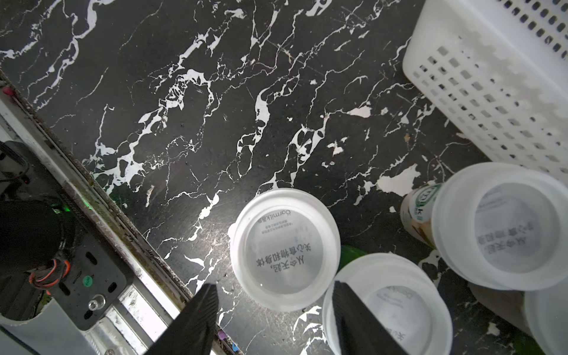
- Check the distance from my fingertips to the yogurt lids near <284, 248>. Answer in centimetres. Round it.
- That's about 4 cm.
